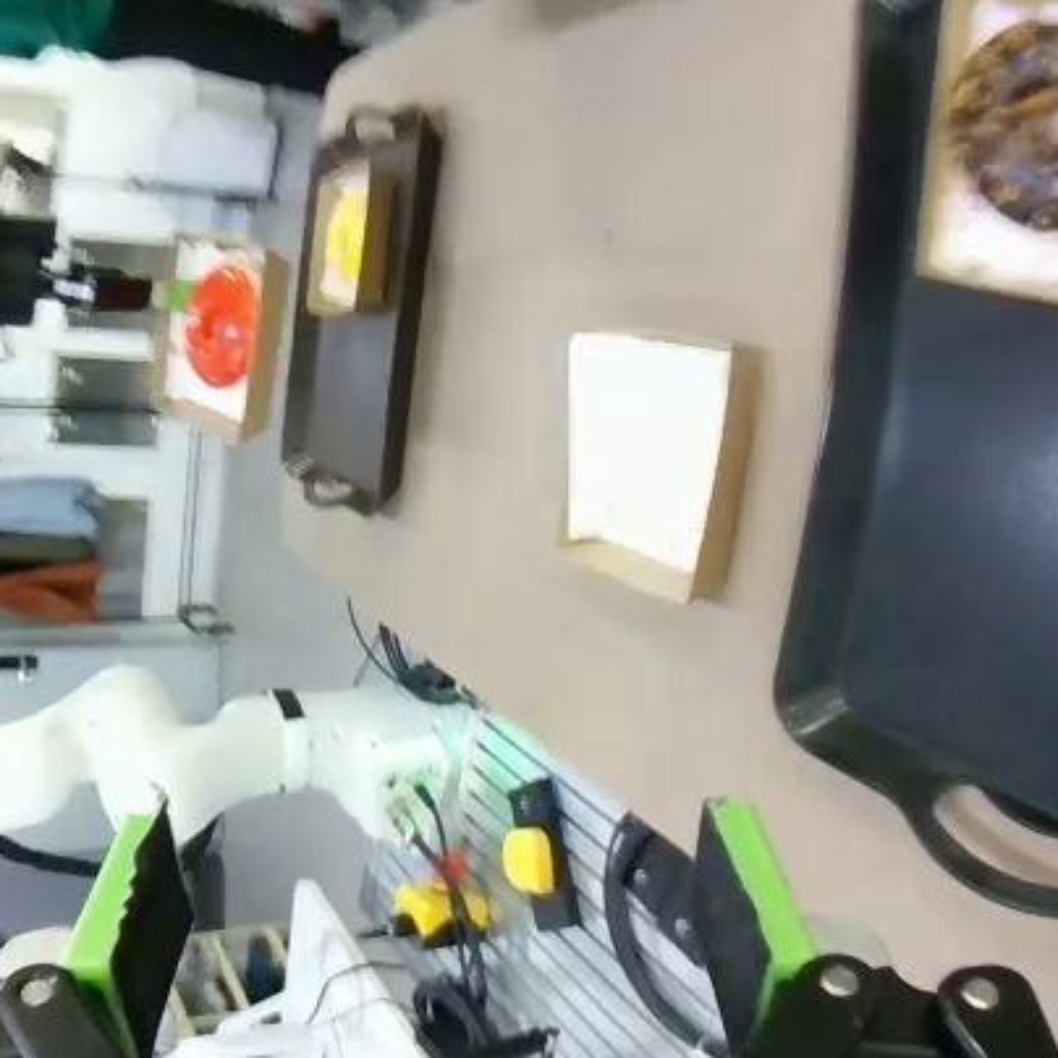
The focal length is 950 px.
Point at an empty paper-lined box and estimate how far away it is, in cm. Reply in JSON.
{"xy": [650, 451], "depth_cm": 55.1}
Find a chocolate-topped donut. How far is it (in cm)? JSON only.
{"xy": [1048, 85], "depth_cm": 27.6}
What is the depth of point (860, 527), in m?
0.414
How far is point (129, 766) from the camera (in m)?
0.902
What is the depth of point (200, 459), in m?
4.173
